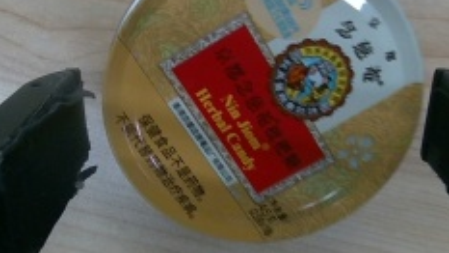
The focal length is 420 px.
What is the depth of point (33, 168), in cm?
6.9
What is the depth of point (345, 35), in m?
0.086
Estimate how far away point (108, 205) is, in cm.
12.4
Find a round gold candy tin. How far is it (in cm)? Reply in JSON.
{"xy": [263, 91], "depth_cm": 8.9}
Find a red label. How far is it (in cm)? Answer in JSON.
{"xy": [226, 74], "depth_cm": 8.8}
